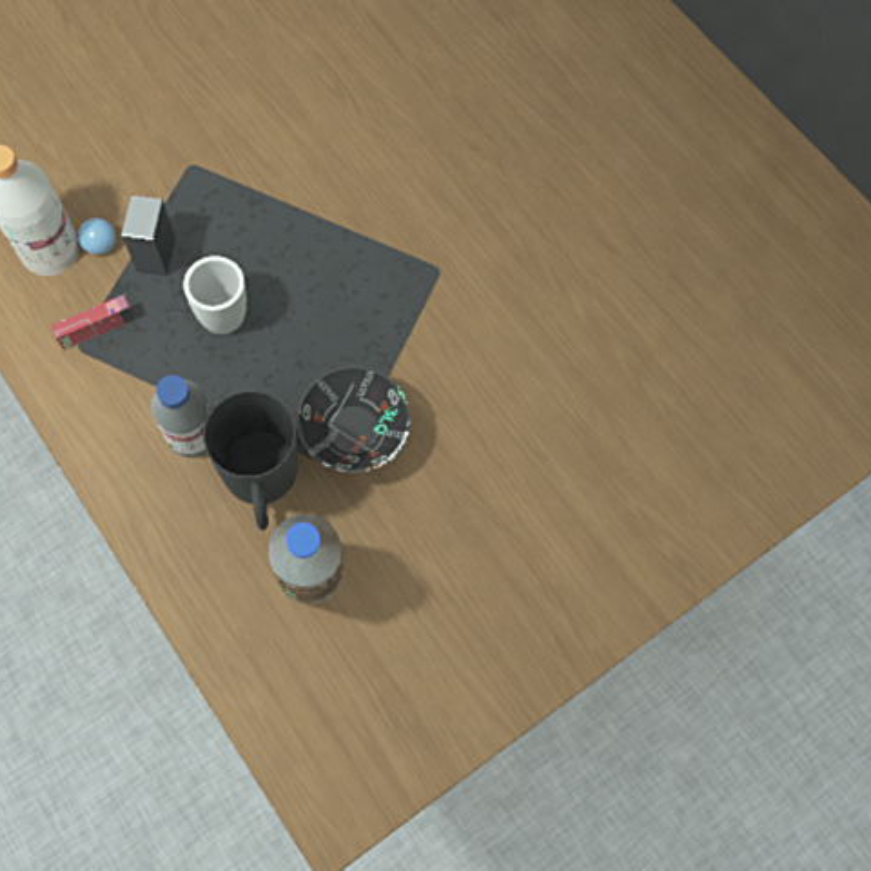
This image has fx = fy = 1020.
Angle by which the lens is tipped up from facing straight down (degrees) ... 19
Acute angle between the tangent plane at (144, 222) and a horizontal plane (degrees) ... 0
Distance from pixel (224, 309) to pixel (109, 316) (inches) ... 5.4
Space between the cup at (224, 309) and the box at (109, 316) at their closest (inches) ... 2.6
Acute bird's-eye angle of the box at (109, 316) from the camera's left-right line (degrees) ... 27
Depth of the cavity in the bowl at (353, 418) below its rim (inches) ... 1.4
